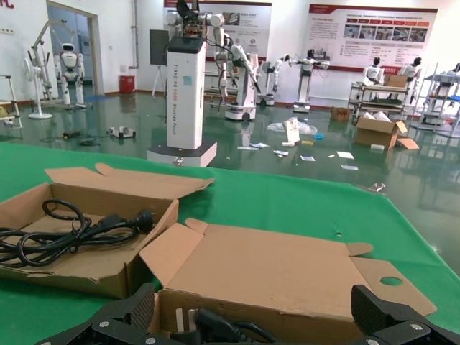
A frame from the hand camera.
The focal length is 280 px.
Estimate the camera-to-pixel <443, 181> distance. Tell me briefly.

3.18 meters, roughly.

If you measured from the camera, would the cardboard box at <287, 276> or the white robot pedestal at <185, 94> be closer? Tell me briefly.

The cardboard box.

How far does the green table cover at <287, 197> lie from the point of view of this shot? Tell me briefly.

Somewhere near 0.64 meters.

